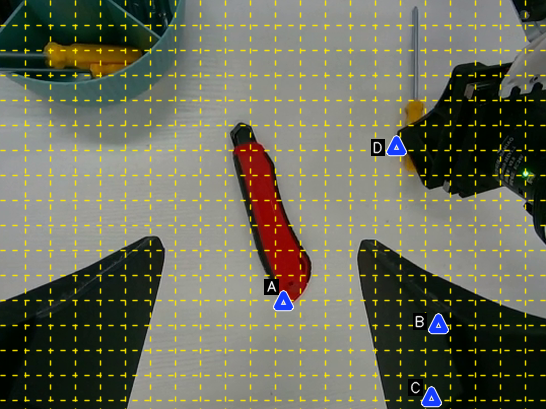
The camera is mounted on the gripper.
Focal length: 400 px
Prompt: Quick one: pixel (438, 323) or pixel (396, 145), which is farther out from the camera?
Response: Pixel (396, 145)

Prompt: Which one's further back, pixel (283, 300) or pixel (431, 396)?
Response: Pixel (283, 300)

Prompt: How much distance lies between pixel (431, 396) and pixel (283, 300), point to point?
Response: 264 millimeters

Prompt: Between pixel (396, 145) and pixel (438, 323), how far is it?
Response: 324 millimeters

